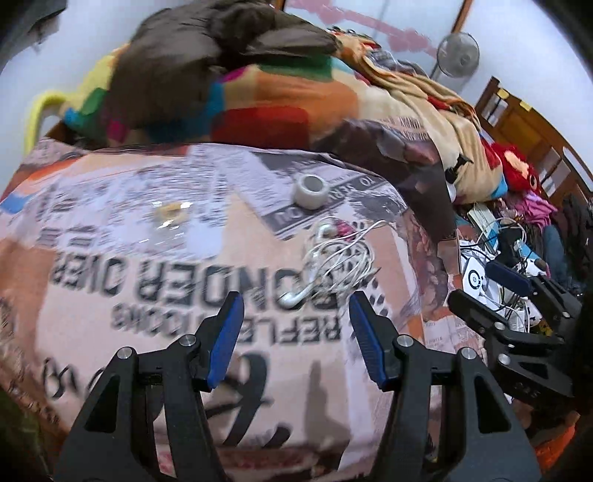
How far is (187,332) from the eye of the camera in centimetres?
16.2

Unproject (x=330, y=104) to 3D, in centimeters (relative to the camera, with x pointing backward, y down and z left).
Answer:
(-34.7, -23.6, -5.8)

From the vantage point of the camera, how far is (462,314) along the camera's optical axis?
0.121 meters

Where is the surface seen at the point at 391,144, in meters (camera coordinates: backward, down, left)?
(-0.354, -0.169, -0.168)

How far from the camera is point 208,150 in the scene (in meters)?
0.284

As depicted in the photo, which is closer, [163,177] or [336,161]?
[163,177]

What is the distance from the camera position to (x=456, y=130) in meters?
0.455

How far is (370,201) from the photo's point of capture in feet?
0.944

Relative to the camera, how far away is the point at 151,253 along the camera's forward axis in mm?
191

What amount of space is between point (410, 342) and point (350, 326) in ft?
0.414

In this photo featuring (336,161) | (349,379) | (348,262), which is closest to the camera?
(349,379)

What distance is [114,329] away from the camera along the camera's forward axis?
144mm

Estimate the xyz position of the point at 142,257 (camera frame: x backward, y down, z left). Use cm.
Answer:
(-18.7, 1.8, 15.2)

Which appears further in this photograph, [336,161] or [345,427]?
[336,161]

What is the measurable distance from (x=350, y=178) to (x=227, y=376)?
0.922 feet

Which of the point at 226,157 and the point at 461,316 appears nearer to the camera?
the point at 461,316

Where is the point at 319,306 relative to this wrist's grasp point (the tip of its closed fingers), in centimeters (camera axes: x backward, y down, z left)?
(-6.8, 2.6, -2.0)

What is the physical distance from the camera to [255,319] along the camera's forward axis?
0.595ft

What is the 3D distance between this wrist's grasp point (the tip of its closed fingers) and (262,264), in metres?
0.087

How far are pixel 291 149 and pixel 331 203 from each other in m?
0.160

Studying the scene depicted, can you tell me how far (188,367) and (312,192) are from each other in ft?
0.677

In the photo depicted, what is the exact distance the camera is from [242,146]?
14.33 inches

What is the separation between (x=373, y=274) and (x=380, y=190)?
5.51 inches

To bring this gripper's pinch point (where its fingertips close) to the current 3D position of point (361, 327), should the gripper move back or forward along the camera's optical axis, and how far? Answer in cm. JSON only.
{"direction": "back", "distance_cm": 3.5}

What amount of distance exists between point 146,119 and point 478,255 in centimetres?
70.9

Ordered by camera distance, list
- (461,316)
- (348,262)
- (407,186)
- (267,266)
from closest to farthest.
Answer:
(461,316) → (267,266) → (348,262) → (407,186)

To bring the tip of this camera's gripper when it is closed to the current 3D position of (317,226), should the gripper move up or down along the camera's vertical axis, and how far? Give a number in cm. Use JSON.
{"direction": "up", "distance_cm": 4.9}
